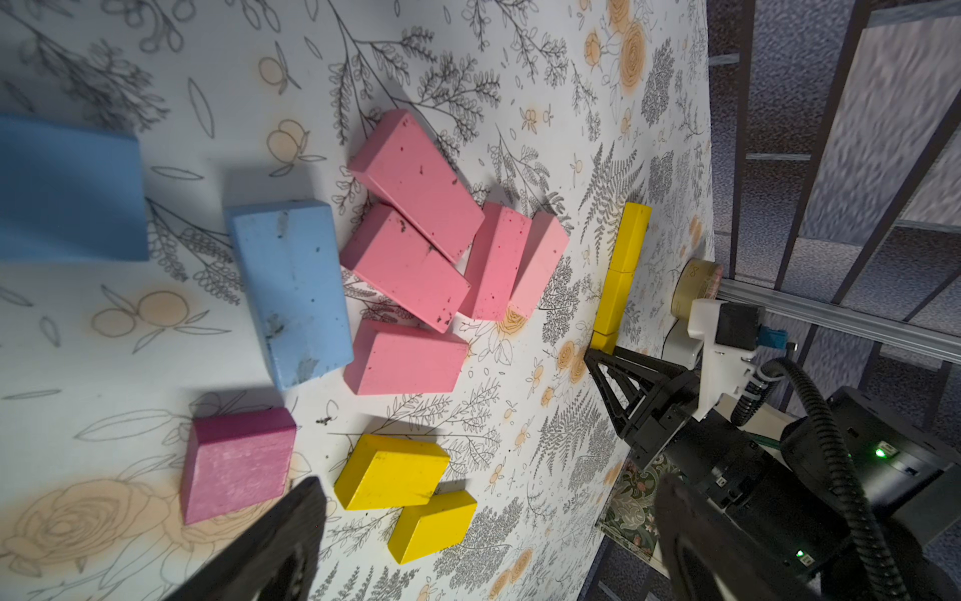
(1) Measured from the camera, is the blue block at (88, 178) closer or farther than the small yellow block at (635, 218)?
Solution: closer
(2) To get to the blue block at (88, 178) in this view, which way must the small yellow block at (635, 218) slide, left or right?
Solution: left
(3) If the goal is to close the gap to the blue block at (88, 178), should the gripper travel up or down in the image?
Solution: up
(4) For the gripper to reach the small yellow block at (635, 218), is the correct image-space direction down or up?
Solution: up
